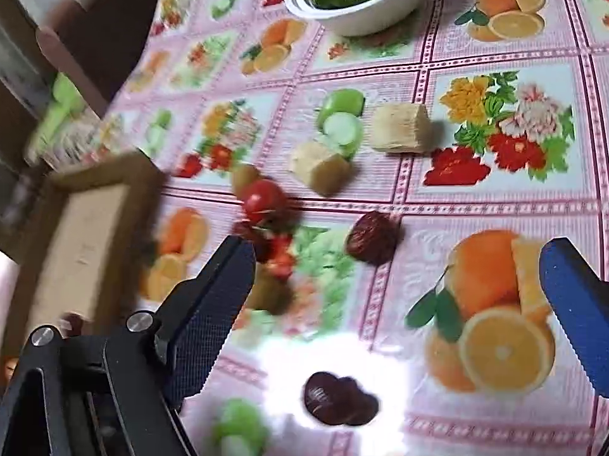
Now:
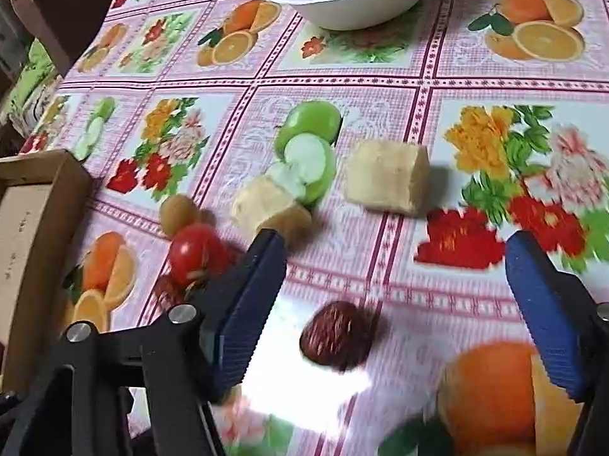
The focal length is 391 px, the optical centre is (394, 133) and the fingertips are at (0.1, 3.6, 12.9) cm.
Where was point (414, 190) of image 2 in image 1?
[419, 133]
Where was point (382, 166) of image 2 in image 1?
[395, 119]
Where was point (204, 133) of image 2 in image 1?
[257, 122]
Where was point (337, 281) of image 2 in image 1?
[370, 205]
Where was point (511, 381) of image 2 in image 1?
[498, 259]
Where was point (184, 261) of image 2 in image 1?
[257, 205]
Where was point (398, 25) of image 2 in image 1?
[401, 27]
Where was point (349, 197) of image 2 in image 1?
[374, 147]
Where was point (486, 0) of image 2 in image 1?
[468, 1]
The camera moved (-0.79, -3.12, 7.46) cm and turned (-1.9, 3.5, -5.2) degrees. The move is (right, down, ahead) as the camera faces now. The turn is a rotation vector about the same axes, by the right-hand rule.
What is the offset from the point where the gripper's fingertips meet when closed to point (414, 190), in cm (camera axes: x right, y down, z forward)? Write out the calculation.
Same point in image 1: (419, 133)
Lens distortion: small
Corrected for the turn = (419, 133) rotated by (1.9, -3.5, 5.2) degrees = (396, 121)
Parallax in y = 121 - 190 = -69 px
Pixels from centre = 121 - 133 = -12 px
Depth = (focal length × move down - pixels from centre × move ahead) / parallax = (391 × (-3.12) - (-12) × 7.46) / (-69) = (-1219.92 - (-89.52)) / (-69) = -1130.4 / (-69) = 16.4 cm
Right of the camera = (x - centre x) × depth / focal length = (414 - 394) × 16.4 / 391 = 0.8 cm
Down from the camera = (y - centre y) × depth / focal length = (190 - 133) × 16.4 / 391 = 2.4 cm
From the fingertips = (right, down, depth) - fingertips = (0.8, 2.4, 16.4) - (0.1, 3.6, 12.9) = (0.7, -1.2, 3.5) cm
Between the fingers? no
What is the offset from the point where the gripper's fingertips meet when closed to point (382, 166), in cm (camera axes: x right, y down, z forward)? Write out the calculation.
Same point in image 1: (395, 119)
Lens distortion: small
Corrected for the turn = (395, 119) rotated by (1.9, -3.5, 5.2) degrees = (373, 105)
Parallax in y = 105 - 166 = -61 px
Pixels from centre = 105 - 133 = -28 px
Depth = (focal length × move down - pixels from centre × move ahead) / parallax = (391 × (-3.12) - (-28) × 7.46) / (-61) = (-1219.92 - (-208.88)) / (-61) = -1011.04 / (-61) = 16.6 cm
Right of the camera = (x - centre x) × depth / focal length = (382 - 394) × 16.6 / 391 = -0.5 cm
Down from the camera = (y - centre y) × depth / focal length = (166 - 133) × 16.6 / 391 = 1.4 cm
From the fingertips = (right, down, depth) - fingertips = (-0.5, 1.4, 16.6) - (0.1, 3.6, 12.9) = (-0.6, -2.2, 3.7) cm
Between the fingers? no
